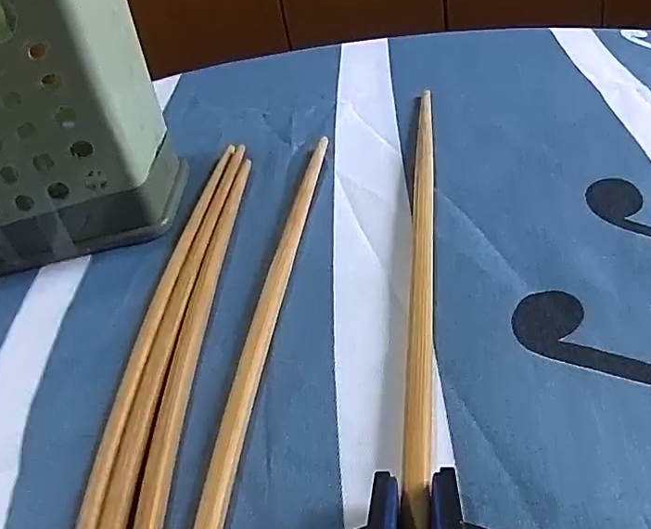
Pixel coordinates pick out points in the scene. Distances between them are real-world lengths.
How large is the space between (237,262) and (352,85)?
0.453 ft

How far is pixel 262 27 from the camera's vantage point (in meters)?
1.29

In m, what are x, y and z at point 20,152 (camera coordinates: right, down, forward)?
(-0.118, -0.046, 0.196)

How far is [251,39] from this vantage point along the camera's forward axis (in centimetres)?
130.7

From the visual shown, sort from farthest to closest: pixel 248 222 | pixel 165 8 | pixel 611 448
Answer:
pixel 165 8 → pixel 248 222 → pixel 611 448

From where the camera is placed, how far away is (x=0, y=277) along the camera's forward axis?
0.770ft

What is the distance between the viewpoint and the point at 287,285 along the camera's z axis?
7.30 inches

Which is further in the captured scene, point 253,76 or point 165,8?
point 165,8

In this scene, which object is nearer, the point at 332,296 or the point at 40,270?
the point at 332,296

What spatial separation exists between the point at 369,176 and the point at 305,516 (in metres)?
0.14

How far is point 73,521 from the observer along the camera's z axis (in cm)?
13.7

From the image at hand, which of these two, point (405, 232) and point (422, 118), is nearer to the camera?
point (405, 232)

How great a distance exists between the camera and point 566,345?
148 mm

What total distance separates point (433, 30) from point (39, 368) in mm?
1325

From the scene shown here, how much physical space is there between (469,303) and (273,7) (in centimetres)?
126.5

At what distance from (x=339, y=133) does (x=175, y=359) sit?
0.446 feet

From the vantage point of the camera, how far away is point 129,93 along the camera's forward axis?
0.21 m

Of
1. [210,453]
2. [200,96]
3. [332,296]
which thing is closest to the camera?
[210,453]

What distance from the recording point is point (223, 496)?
0.13 metres

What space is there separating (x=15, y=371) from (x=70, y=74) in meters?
0.10

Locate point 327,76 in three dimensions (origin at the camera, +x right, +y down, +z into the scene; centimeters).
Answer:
(-0.1, -10.4, 30.7)

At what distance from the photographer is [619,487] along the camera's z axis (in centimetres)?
11.4

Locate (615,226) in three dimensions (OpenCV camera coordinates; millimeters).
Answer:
(99, -15, 181)
